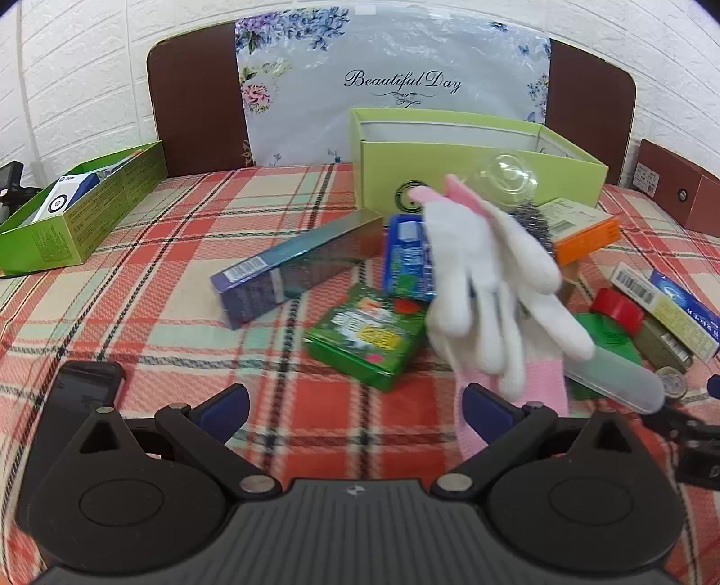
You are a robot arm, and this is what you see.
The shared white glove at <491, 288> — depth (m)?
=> 0.162m
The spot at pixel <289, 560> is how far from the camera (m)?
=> 0.040m
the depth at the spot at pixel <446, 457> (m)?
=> 0.152m
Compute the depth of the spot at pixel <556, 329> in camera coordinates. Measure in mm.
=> 154mm
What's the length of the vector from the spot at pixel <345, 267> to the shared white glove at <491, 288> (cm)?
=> 13.3cm
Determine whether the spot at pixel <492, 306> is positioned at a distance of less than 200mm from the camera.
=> yes
